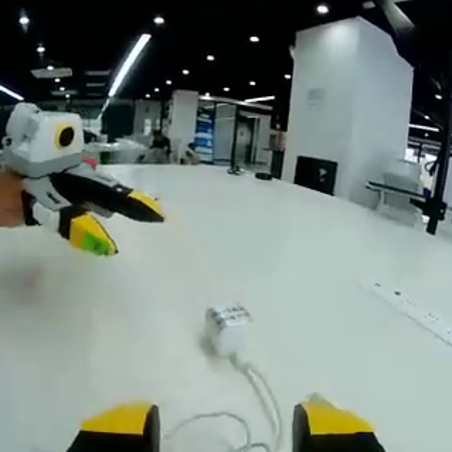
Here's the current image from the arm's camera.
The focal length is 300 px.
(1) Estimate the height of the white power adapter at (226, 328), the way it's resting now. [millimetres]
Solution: 36
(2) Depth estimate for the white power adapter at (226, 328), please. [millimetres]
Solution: 240
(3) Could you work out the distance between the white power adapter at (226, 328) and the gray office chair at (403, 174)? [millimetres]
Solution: 2661
